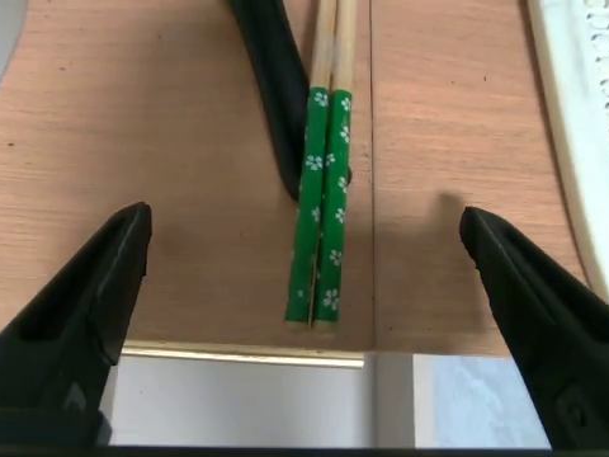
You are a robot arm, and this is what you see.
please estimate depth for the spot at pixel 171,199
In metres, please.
0.151 m
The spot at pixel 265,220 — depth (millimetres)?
152 mm
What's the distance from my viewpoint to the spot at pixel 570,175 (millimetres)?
163 mm
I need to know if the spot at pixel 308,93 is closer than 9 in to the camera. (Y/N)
Y
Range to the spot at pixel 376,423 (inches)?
20.4 in
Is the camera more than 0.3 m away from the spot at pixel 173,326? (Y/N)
N
